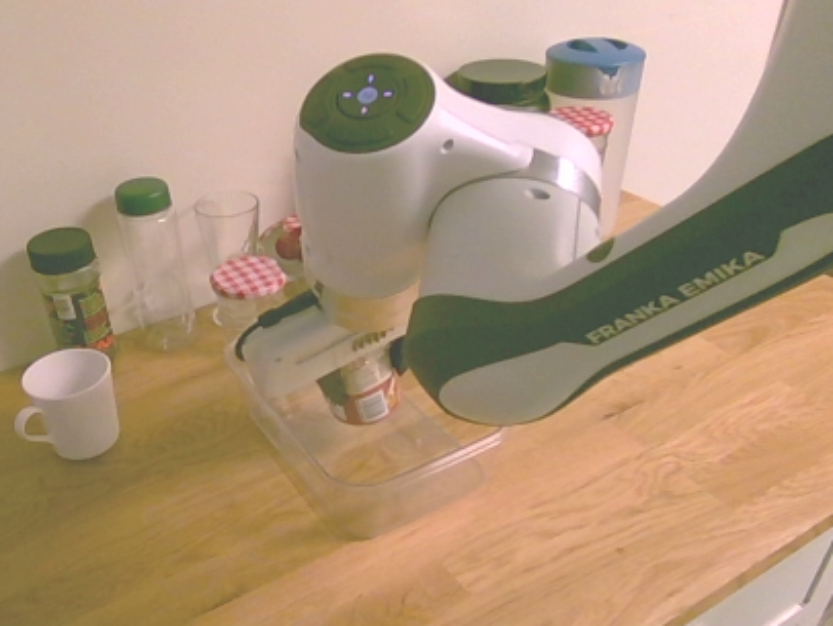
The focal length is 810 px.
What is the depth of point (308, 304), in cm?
55.5
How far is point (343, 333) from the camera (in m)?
0.594
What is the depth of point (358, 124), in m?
0.411
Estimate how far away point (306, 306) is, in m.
0.555
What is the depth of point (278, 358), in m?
0.569
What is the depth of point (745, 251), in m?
0.319
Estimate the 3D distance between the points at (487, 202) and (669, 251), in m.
0.122
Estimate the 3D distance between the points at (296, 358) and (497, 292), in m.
0.218
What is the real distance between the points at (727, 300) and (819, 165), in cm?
7.1
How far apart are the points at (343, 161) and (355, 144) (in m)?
0.011
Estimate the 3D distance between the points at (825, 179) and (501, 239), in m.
0.154
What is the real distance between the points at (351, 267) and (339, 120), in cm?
10.1
